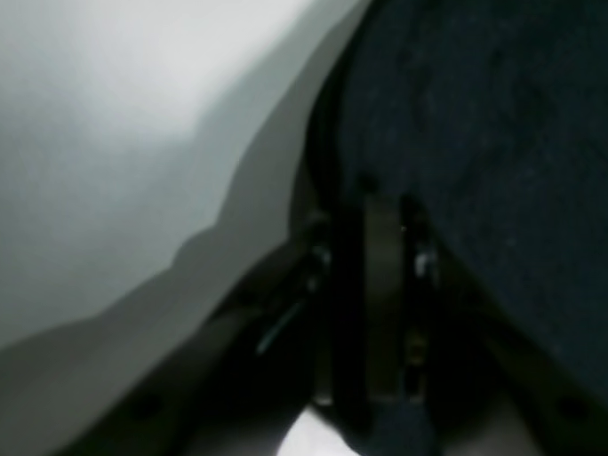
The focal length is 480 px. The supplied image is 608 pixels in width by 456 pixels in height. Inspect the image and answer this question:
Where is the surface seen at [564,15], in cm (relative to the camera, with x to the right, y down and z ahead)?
(9.6, -7.8, 16.7)

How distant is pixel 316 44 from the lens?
13.6 centimetres

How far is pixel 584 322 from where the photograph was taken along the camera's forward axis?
156 mm

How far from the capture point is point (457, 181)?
5.73 inches

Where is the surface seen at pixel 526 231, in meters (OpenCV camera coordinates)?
(0.074, 0.001, 0.152)

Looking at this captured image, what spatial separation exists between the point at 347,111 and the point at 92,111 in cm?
6.2

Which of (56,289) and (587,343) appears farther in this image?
(587,343)

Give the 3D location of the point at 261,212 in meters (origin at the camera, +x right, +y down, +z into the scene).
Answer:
(-0.010, -0.004, 0.124)

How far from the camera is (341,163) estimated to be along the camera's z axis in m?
0.130

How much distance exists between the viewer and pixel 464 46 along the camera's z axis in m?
0.150

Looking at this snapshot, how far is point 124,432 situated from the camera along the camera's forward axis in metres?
0.060

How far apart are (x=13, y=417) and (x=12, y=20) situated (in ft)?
0.278

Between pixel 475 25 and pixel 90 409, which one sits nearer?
pixel 90 409

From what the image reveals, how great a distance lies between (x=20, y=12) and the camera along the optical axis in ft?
0.378

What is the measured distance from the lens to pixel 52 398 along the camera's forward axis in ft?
0.350

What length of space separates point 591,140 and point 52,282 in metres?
0.173

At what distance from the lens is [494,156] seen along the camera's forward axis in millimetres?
151

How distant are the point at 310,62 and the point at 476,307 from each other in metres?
0.085

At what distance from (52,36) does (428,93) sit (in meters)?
0.099

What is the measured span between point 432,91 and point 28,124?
0.106m

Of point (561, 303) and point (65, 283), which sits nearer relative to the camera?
point (65, 283)
